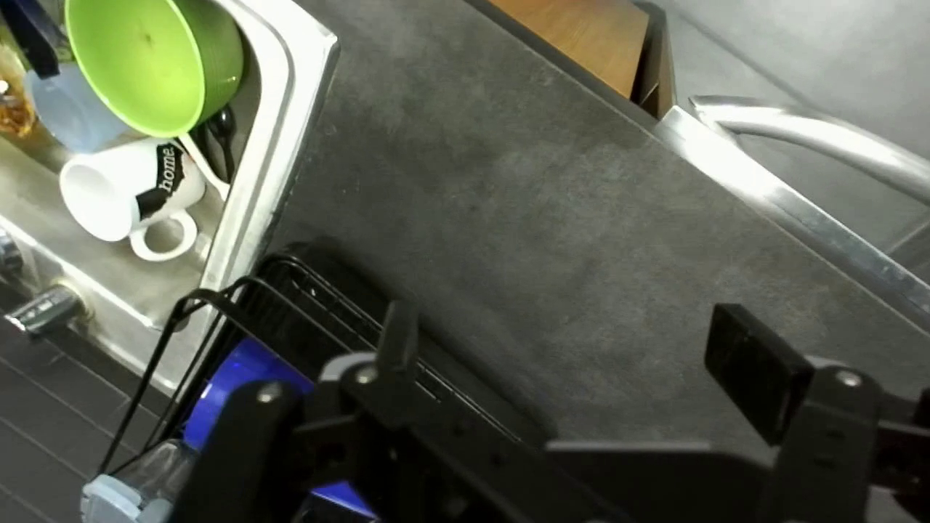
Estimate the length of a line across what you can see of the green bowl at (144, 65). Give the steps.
Actual size: about 15.2 cm
Edge pixels: (80, 69), (244, 69)
Size in the image = 244 - 80 = 164 px
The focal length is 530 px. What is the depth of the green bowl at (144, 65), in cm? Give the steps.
Depth = focal length * actual size / size in the image = 530 * 15.2 / 164 = 49.1 cm
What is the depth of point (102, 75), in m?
0.510
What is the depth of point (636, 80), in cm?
58.7
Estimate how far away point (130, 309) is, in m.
0.597
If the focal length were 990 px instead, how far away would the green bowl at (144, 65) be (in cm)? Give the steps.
Depth = focal length * actual size / size in the image = 990 * 15.2 / 164 = 91.8 cm
